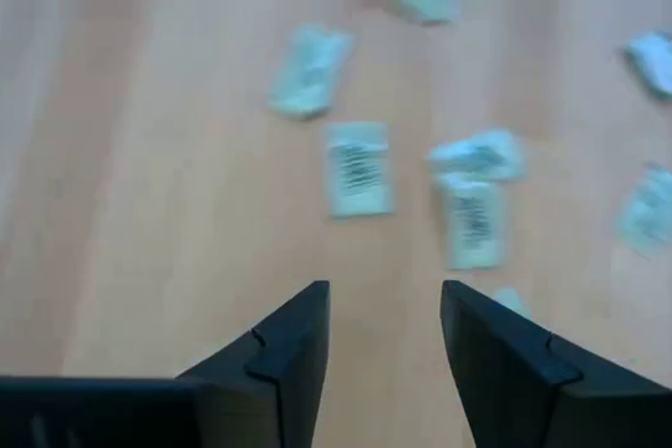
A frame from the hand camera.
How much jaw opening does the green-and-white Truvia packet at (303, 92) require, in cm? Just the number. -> 3.6
